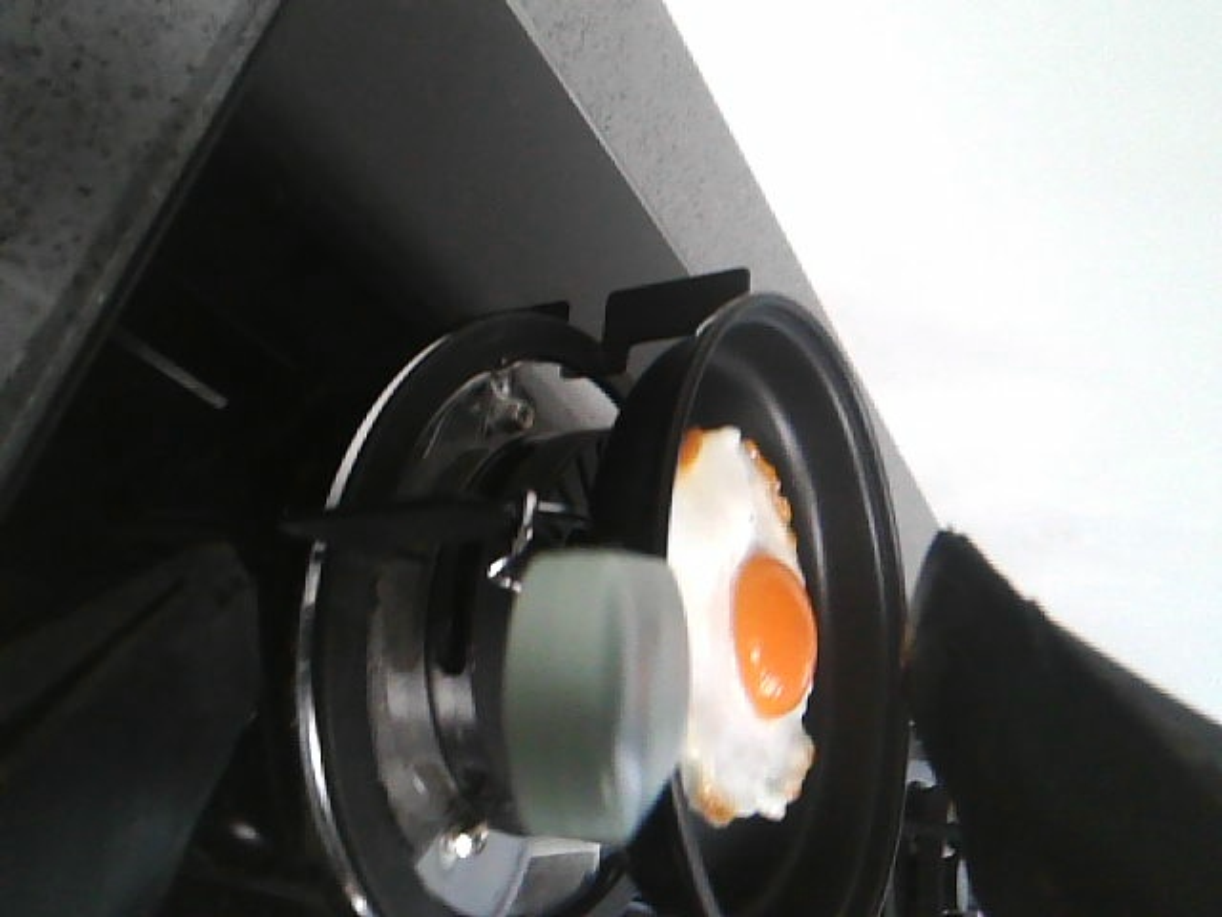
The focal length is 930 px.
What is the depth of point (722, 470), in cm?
23.5
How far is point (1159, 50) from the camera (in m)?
0.375
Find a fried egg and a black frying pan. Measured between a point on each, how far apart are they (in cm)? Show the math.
Fried egg: at (749, 616), depth ≈ 23.7 cm
Black frying pan: at (860, 575), depth ≈ 31.0 cm
Offset across the image ≈ 4.7 cm
Depth offset = 31.0 − 23.7 = 7.3 cm
Total distance = √(offset across the image² + depth offset²) = √(4.7² + 7.3²) = 8.7 cm
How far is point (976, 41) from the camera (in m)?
0.390
